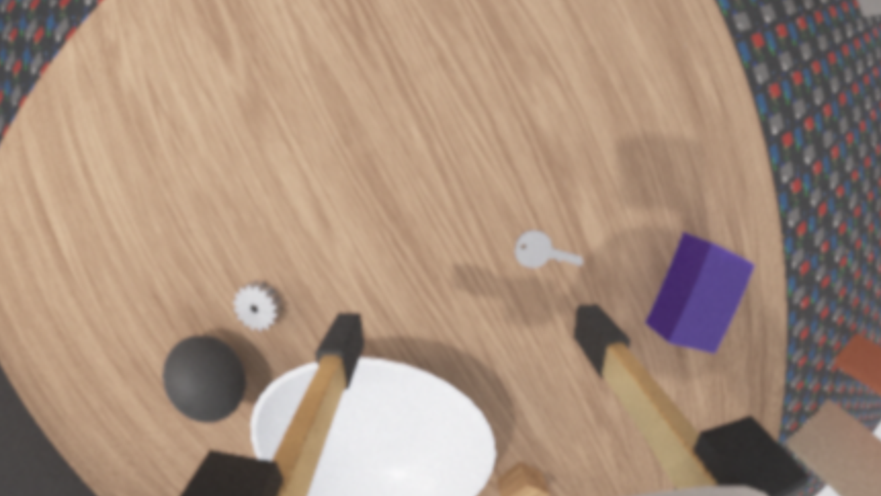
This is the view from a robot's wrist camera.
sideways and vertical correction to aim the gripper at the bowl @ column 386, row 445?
60 mm to the left; 169 mm down
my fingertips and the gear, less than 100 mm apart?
no
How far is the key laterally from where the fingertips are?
56 mm to the right
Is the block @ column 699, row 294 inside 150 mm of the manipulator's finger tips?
no
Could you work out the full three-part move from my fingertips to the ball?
169 mm to the left; 69 mm down; 49 mm forward
